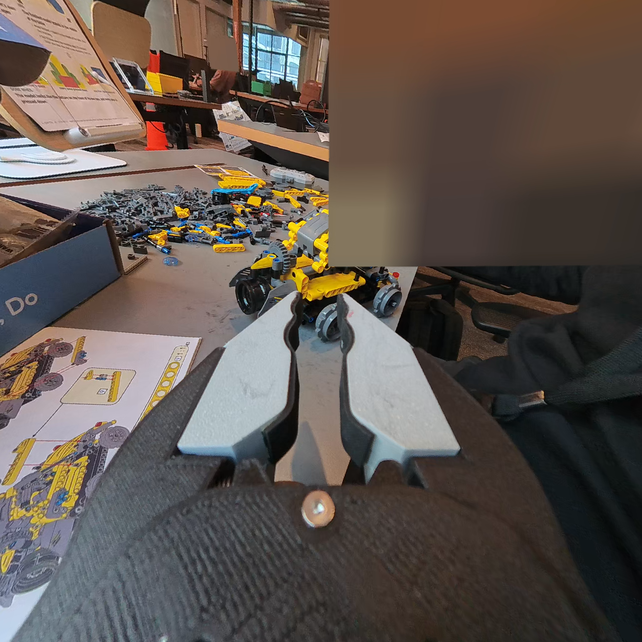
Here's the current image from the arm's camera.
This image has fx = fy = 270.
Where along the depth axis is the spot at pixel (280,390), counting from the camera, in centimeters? Looks like 7.9 centimeters.
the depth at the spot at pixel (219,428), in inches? It's 2.7 inches away.
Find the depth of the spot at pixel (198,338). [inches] Roughly 8.8 inches from the viewpoint.
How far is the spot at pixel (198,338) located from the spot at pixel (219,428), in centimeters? About 17.3 centimeters.
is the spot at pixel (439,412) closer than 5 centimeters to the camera No.
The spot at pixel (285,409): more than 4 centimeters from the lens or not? Yes.
